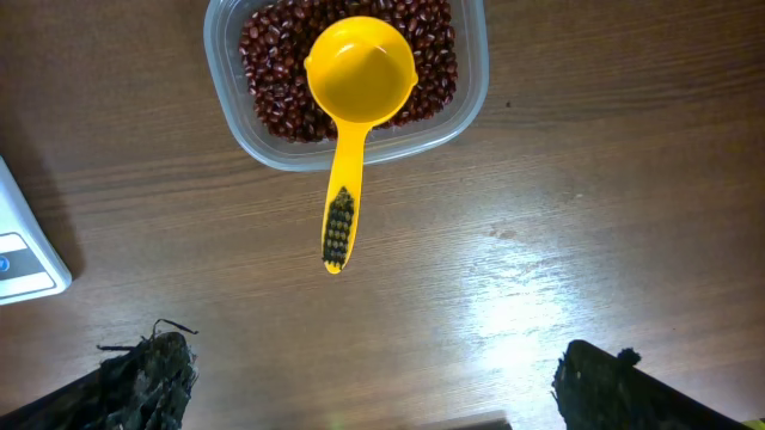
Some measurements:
[request] How much further along its pointing direction must the tool tip go to reach the level of the bowl @ (397,142)?
[reply] About 7.0 inches
[request] If I'm the end effector, what's the offset to the yellow scoop @ (360,61) from my fingertips?
[reply] Left: 0.5 inches, up: 2.3 inches and forward: 7.2 inches
[request] For alignment with the bowl @ (397,142), what lateral step should the arm take?
[reply] Right: 0.4 inches
